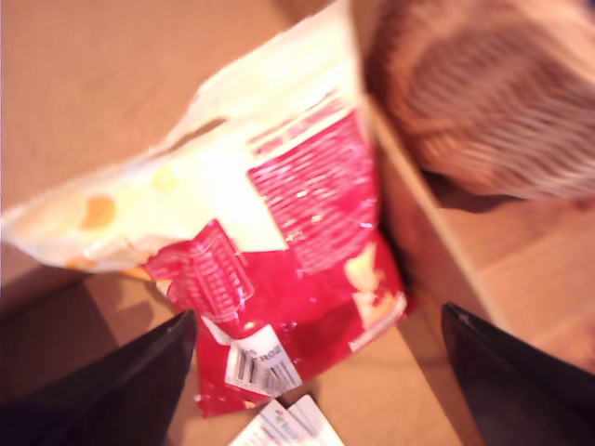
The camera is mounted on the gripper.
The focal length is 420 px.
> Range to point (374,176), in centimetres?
About 16.2 centimetres.
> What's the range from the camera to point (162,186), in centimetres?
About 13.7 centimetres.
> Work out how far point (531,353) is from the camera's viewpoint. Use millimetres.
About 97 millimetres.
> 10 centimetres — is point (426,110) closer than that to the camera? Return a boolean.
False
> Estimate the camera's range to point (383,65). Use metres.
About 0.177 metres.
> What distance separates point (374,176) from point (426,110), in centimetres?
About 3.7 centimetres.
